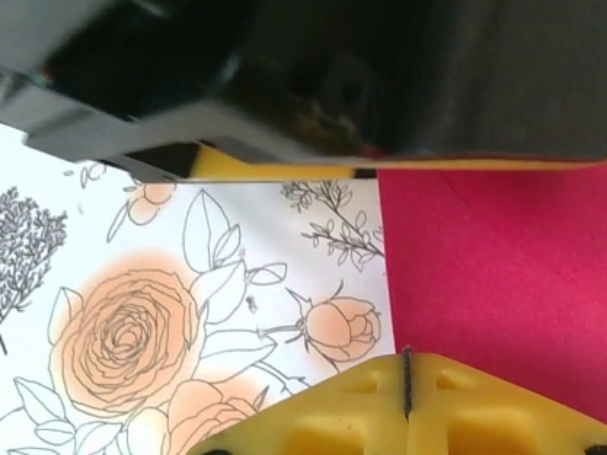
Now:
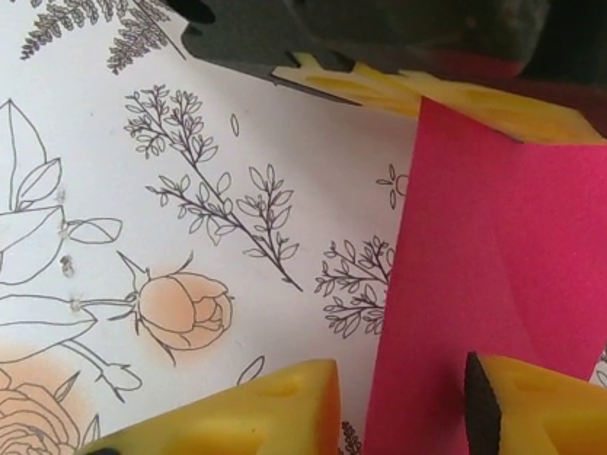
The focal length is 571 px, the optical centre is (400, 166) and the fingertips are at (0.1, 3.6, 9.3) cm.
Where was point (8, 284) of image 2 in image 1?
[213, 323]
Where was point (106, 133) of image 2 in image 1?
[268, 198]
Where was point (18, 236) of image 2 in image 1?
[216, 286]
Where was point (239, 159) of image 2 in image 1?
[370, 197]
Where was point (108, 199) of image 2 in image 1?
[275, 249]
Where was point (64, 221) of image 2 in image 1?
[246, 271]
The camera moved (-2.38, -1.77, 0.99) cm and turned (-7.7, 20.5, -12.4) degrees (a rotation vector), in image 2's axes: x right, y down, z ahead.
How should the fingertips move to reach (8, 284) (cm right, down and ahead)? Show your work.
Same point in image 1: (213, 323)
Lens distortion: small
With the camera's turn undone = (213, 323) rotated by (7.7, -20.5, 12.4) degrees = (-75, 191)
Shift in y = 191 - 284 = -93 px
Pixels from centre = 191 - 166 = 25 px
Depth = (focal length * move down - pixels from centre * move ahead) / shift = (571 * (-1.77) - 25 * 0.99) / (-93) = (-1010.67 - 24.75) / (-93) = -1035.42 / (-93) = 11.1 cm
Right of the camera = (x - centre x) * depth / focal length = (8 - 400) * 11.1 / 571 = -7.6 cm
Down from the camera = (y - centre y) * depth / focal length = (284 - 166) * 11.1 / 571 = 2.3 cm
Offset = (right, down, depth) - fingertips = (-7.6, 2.3, 11.1) - (0.1, 3.6, 9.3) = (-7.7, -1.3, 1.8) cm
Would closing now pinch that exact spot? no
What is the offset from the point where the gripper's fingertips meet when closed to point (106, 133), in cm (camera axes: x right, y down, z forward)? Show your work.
Same point in image 1: (268, 198)
Lens distortion: small
With the camera's turn undone = (268, 198) rotated by (7.7, -20.5, 12.4) degrees = (26, 61)
Shift in x = 26 - 106 = -80 px
Pixels from centre = 26 - 400 = -374 px
Depth = (focal length * move right - pixels from centre * move ahead) / shift = (571 * (-2.38) - (-374) * 0.99) / (-80) = (-1358.98 - (-370.26)) / (-80) = -988.72 / (-80) = 12.4 cm
Right of the camera = (x - centre x) * depth / focal length = (106 - 400) * 12.4 / 571 = -6.4 cm
Down from the camera = (y - centre y) * depth / focal length = (133 - 166) * 12.4 / 571 = -0.7 cm
Offset = (right, down, depth) - fingertips = (-6.4, -0.7, 12.4) - (0.1, 3.6, 9.3) = (-6.5, -4.3, 3.1) cm
Would closing now pinch that exact spot? no
